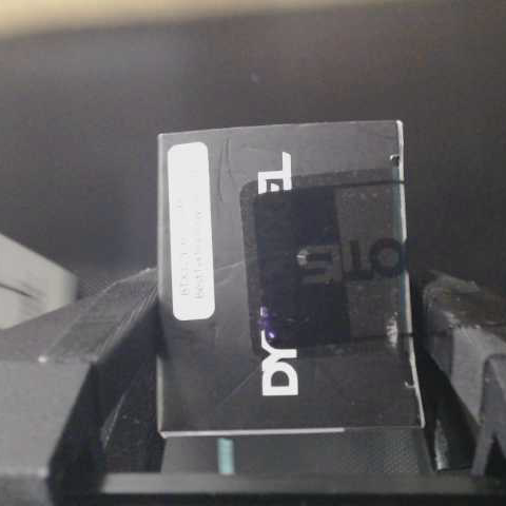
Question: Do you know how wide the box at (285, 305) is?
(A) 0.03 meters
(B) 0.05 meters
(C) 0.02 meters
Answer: (B)

